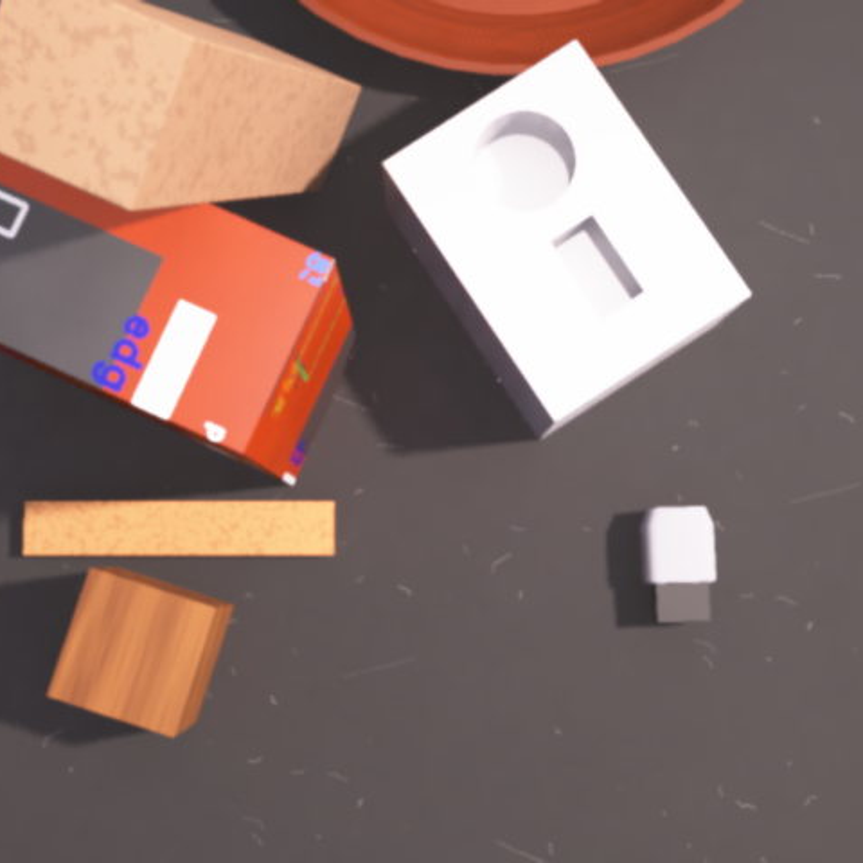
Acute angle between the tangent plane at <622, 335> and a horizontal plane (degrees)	0
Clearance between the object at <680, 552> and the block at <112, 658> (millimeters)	146
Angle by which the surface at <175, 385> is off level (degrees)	0
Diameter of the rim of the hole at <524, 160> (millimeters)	34
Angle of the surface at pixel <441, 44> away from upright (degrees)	50
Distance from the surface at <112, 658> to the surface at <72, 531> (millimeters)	60
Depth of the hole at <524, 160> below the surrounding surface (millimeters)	27
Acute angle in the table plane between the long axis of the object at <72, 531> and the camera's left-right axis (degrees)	0
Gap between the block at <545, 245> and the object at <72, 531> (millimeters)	74
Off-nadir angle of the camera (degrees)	6
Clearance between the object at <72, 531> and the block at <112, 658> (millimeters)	5
